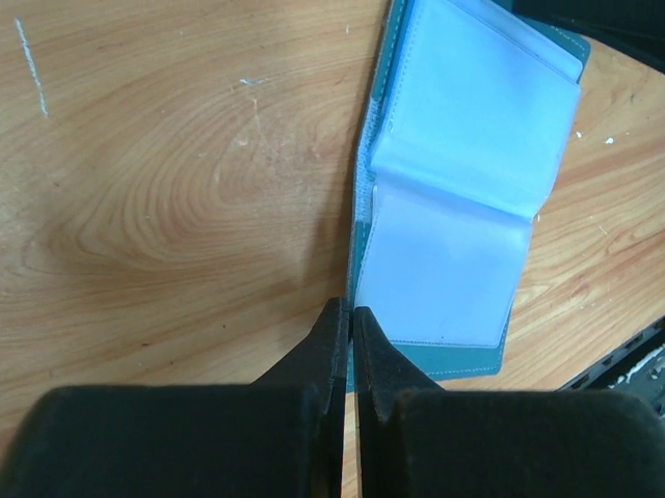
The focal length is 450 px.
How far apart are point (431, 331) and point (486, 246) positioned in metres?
0.04

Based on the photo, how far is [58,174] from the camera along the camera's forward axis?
0.12 m

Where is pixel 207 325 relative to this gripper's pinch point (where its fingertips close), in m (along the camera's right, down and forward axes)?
(-0.049, 0.006, 0.003)

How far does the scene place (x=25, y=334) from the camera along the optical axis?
0.13m

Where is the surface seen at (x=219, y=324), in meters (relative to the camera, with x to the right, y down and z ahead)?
(-0.038, 0.025, 0.154)

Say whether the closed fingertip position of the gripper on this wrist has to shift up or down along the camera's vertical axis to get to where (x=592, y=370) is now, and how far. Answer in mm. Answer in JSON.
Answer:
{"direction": "down", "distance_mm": 58}

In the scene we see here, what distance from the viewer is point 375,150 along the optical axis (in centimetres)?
15.4

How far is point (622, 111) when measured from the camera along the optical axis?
0.737 feet

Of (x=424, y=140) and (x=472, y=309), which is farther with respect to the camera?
(x=472, y=309)

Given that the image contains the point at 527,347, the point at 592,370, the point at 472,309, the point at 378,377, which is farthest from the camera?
the point at 592,370

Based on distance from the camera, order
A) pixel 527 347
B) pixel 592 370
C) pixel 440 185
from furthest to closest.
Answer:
pixel 592 370 → pixel 527 347 → pixel 440 185

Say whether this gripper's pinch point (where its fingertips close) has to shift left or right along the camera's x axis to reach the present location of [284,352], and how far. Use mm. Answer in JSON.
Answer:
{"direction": "left", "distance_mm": 25}

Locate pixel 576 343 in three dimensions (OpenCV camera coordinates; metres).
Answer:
(0.144, 0.056, 0.256)

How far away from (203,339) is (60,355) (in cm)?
4.0

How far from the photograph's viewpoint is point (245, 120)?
0.14 m

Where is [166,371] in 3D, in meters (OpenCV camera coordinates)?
(-0.054, 0.040, 0.149)

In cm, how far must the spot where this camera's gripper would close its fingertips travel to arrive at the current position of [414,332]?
3.7

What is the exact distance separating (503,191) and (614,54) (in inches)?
4.04

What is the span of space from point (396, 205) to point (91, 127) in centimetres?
9.7

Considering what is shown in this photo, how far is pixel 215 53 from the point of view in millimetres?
133

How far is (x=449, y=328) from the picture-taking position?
18.3 cm

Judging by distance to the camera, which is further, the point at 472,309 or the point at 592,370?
the point at 592,370

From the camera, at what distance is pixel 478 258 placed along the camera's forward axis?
184 mm

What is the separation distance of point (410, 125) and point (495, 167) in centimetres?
4.4

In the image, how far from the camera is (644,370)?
30.6 cm

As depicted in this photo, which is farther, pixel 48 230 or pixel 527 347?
pixel 527 347
